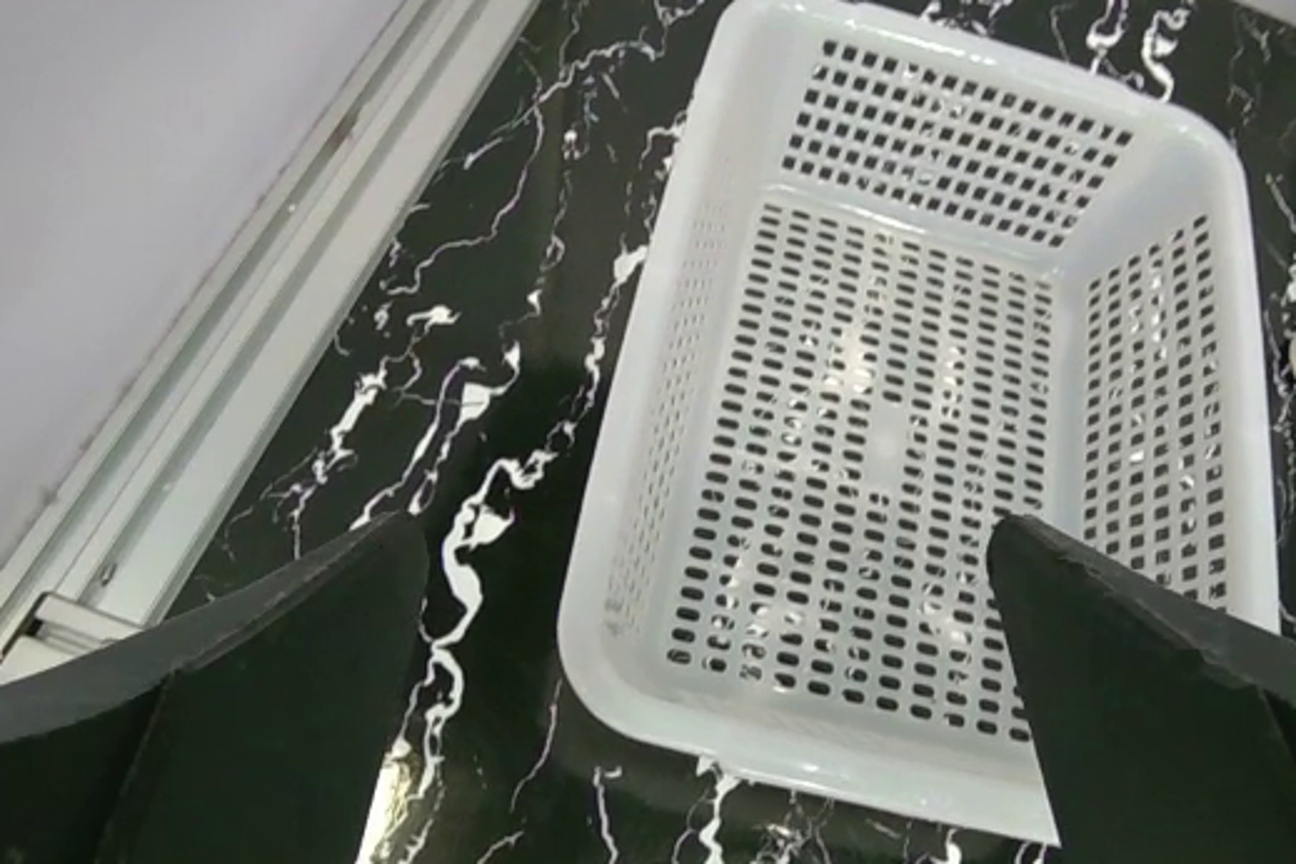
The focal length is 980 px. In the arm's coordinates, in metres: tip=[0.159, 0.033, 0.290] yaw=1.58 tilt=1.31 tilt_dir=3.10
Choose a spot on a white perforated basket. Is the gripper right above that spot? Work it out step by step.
White perforated basket: at (750, 737)
Spot straight below the gripper: (613, 715)
Gap right in the image ≈ 0.044 m
Gap up in the image ≈ -0.005 m
Image right, in the arm's axes = (cos(yaw), sin(yaw)) = (cos(1.58), sin(1.58)) = (-0.009, 1.000)
Image up, in the arm's axes = (-sin(yaw), cos(yaw)) = (-1.000, -0.009)
Move = gap right * image right + gap up * image up = 0.044 * (-0.009, 1.000) + (-0.005) * (-1.000, -0.009) = (0.005, 0.044) m
Goal = tip + move = (0.159, 0.033) + (0.005, 0.044) = (0.164, 0.077) m
Length of the move = sqrt(0.005^2 + 0.044^2) = 0.044 m
Lined up (within 0.02 m)? 0.044 >= 0.02, so no
